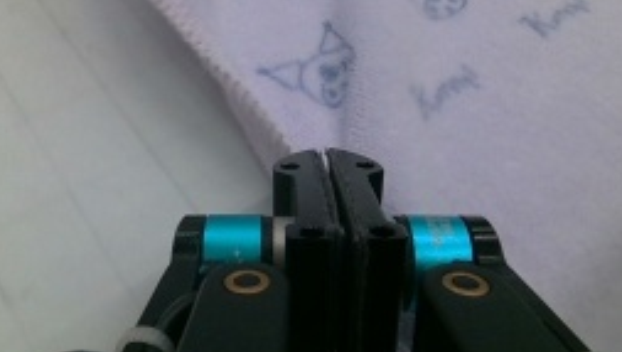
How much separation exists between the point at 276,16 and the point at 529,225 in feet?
0.294

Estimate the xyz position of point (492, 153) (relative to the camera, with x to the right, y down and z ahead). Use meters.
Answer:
(0.043, -0.005, 0.131)

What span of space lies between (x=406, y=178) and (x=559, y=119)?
57 mm

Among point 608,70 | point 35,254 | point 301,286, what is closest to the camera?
point 301,286

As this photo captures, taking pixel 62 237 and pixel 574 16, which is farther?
pixel 574 16

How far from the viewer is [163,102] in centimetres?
13.2

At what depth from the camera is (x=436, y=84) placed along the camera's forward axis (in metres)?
0.147

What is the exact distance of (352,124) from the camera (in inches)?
5.03

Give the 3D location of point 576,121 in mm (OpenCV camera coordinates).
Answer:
(71, -15, 148)

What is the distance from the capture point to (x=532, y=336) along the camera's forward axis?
64 millimetres

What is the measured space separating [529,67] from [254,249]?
0.120 meters

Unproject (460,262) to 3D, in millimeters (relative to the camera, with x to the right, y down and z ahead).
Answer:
(22, 13, 81)

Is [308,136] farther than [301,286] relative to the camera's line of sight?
Yes

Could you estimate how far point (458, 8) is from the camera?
17.5 centimetres

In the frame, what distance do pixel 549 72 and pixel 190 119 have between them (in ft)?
0.352

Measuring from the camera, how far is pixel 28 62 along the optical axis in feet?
0.438

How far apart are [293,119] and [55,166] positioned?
0.056 metres

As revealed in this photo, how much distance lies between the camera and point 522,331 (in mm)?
64

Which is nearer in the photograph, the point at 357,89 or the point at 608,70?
the point at 357,89

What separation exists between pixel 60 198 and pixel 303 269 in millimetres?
66

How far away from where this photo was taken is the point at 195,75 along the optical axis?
0.136 m

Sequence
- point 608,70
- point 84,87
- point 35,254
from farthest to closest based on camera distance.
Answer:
point 608,70 > point 84,87 > point 35,254

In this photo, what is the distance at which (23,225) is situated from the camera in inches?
4.25
